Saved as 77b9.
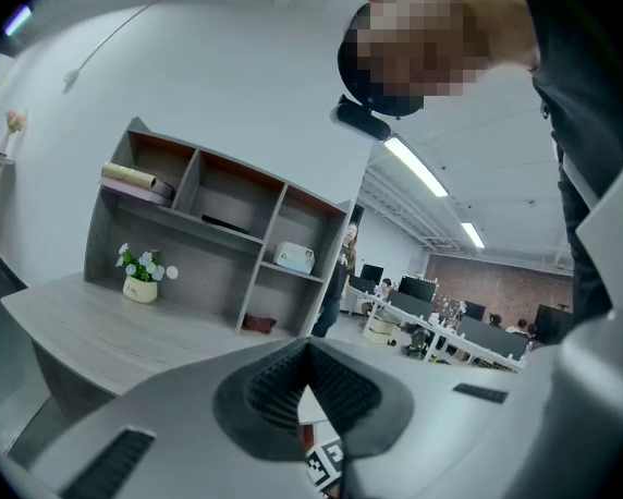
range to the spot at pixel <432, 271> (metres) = 5.0
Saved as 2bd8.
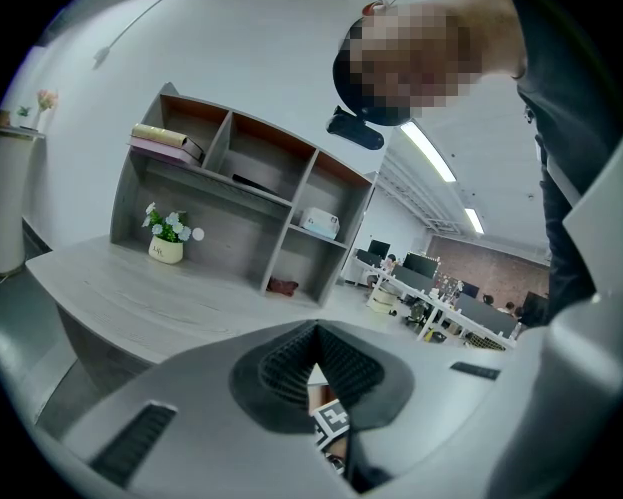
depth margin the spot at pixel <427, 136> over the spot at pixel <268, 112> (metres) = 0.7
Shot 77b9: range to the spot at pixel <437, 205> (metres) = 3.0
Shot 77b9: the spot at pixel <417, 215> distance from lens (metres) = 3.6
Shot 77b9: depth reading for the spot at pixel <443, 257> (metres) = 4.8
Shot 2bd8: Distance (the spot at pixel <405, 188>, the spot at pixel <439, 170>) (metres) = 2.0
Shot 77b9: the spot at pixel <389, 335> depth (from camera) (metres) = 2.7
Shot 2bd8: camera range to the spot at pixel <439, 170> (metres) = 1.6
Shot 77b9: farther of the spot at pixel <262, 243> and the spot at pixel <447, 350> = spot at pixel <447, 350>
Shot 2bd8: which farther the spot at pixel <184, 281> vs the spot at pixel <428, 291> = spot at pixel <428, 291>
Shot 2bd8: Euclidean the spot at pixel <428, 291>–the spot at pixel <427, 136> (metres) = 2.1
